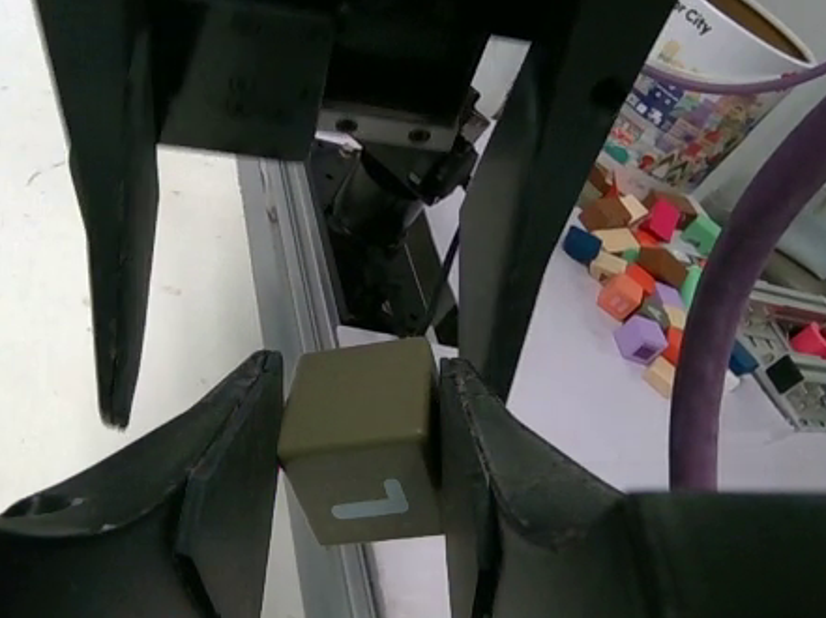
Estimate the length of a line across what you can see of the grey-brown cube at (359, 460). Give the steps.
Physical size ≈ 4.0 cm
Edge pixels: (355, 347), (362, 542)
Apparent size = √((362 - 355)² + (542 - 347)²) = 195 px
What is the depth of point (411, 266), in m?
0.570
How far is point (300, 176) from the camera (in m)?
0.569
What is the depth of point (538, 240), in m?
0.153
